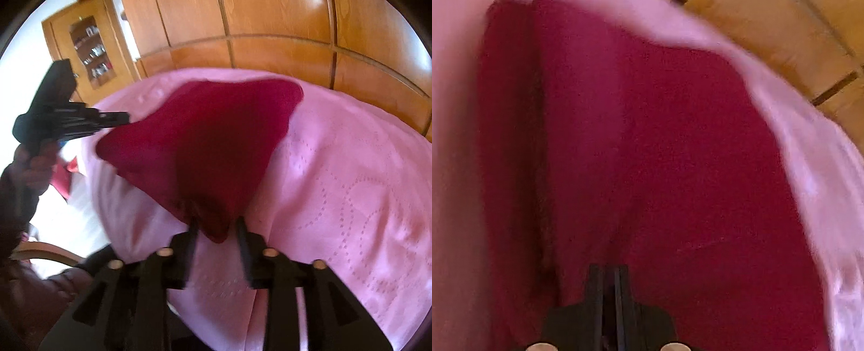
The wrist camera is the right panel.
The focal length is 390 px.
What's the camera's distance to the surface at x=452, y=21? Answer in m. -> 0.201
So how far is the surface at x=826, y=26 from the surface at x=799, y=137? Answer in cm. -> 27.7
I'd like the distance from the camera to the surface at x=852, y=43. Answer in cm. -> 65.7
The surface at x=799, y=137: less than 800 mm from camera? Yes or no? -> Yes
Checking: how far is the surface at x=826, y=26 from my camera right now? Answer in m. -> 0.627
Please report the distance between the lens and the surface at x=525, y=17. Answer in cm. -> 22.1
